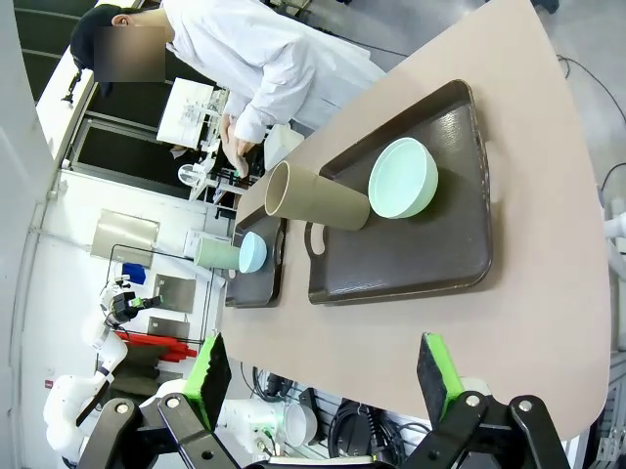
How much distance separates the camera from the spot at pixel column 21, row 353? Report lengths in metres.
Approximately 3.06 m
How much distance separates the camera from the spot at pixel column 137, row 204? Report lengths in metres.
Approximately 3.90 m
How much distance separates the camera from the spot at pixel column 33, row 412? Report lengths in metres.
Approximately 2.99 m
How much distance separates the camera from the spot at pixel column 157, row 175? Report lengths in metres.
Approximately 4.04 m
How much distance separates the camera from the spot at pixel column 588, row 201? Report lengths in metres.
Approximately 0.28 m
